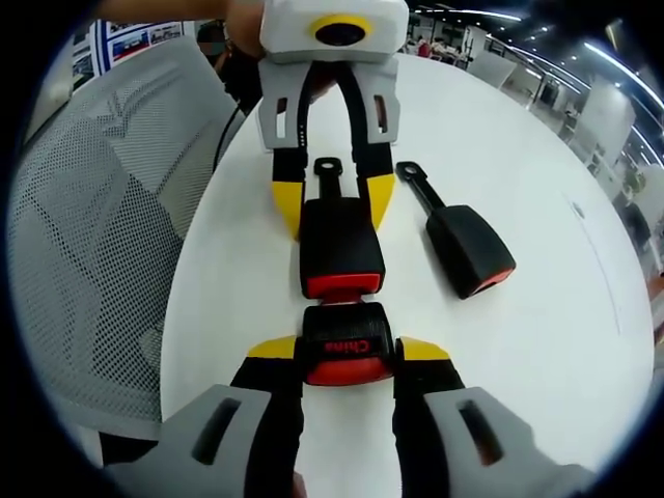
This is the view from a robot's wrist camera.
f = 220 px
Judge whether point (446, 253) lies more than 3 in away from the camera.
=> yes
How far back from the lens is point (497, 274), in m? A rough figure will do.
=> 0.12 m
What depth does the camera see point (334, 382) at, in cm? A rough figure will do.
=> 10 cm
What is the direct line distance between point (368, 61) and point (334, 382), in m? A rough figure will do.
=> 0.19 m
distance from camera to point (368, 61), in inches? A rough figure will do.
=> 4 in
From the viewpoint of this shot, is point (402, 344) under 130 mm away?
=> yes
